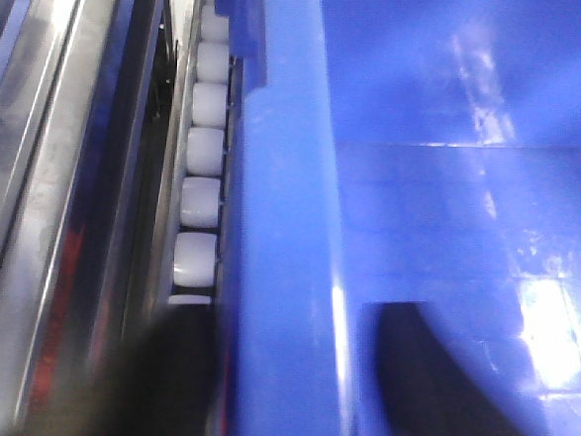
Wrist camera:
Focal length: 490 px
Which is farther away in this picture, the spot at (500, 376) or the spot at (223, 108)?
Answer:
Between the spot at (223, 108) and the spot at (500, 376), the one that lies farther from the camera is the spot at (223, 108).
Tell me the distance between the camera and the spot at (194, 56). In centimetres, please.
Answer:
Measured from the camera, the spot at (194, 56) is 34.8 cm away.
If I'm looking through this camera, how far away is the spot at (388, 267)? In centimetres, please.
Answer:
Along the camera's viewing axis, the spot at (388, 267) is 27.8 cm out.
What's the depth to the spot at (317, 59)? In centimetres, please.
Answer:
Looking through the camera, the spot at (317, 59) is about 11.6 cm away.
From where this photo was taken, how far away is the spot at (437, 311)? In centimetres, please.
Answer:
The spot at (437, 311) has a depth from the camera of 27.2 cm.
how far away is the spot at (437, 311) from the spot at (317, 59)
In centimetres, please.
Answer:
The segment joining the spot at (317, 59) and the spot at (437, 311) has a length of 19.5 cm.
